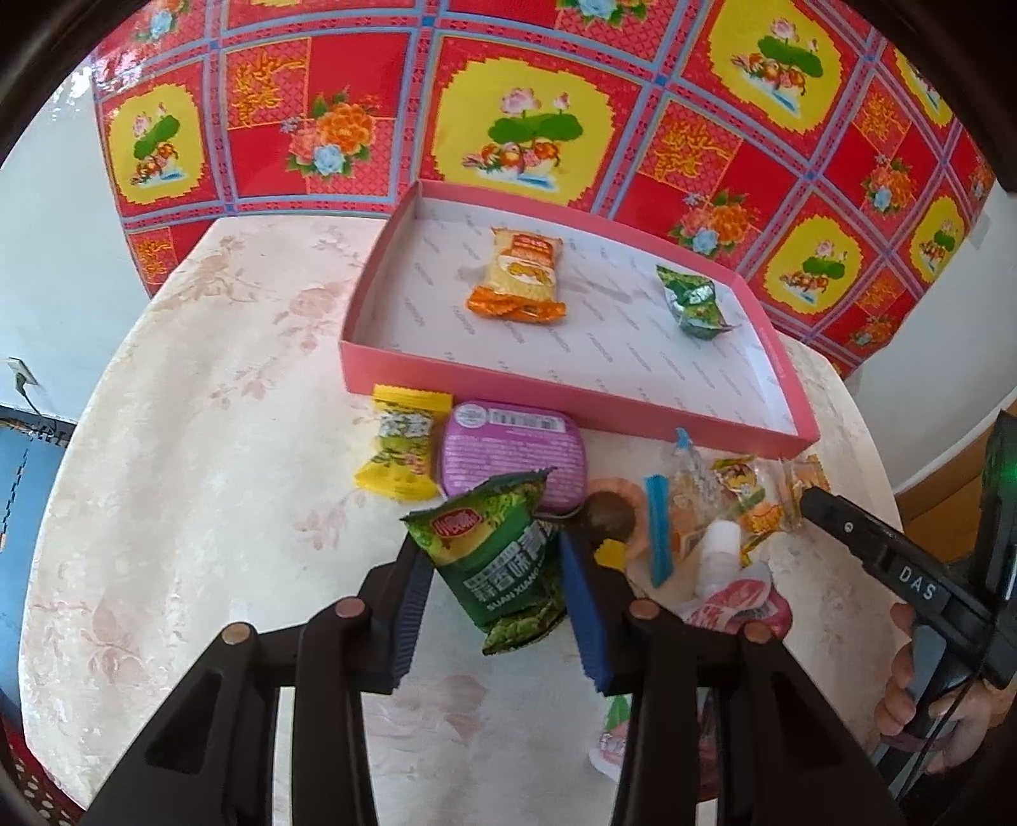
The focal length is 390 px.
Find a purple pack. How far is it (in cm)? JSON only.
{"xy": [489, 440], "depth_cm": 15.9}
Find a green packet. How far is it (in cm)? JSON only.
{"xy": [690, 293], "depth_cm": 24.6}
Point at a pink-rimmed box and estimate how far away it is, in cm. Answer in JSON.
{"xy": [616, 365], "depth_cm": 22.5}
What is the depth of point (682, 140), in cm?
20.1
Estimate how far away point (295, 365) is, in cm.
17.7
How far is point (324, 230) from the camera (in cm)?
24.0
